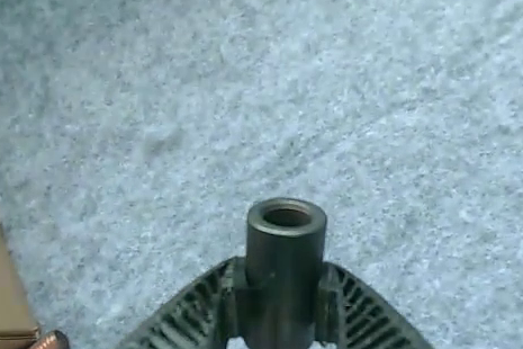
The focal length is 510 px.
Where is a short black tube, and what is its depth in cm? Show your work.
Position in the image: (273, 252)
Endpoints: (246, 276), (318, 280)
Apparent span = sqrt((318 - 246)^2 + (280 - 276)^2) = 72 px
Physical span ≈ 1.6 cm
Distance from the camera = focal length * physical span / apparent span = 510 * 1.6 / 72 = 11.3 cm
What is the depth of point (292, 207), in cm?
12.3
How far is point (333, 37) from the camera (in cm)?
20.1
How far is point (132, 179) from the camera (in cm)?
20.3
